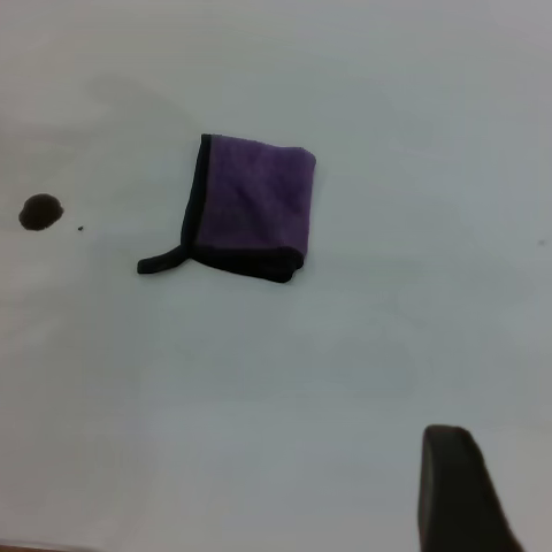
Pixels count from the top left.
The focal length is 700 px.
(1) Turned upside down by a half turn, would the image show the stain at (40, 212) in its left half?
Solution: no
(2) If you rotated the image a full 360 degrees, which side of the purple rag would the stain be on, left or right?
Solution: left
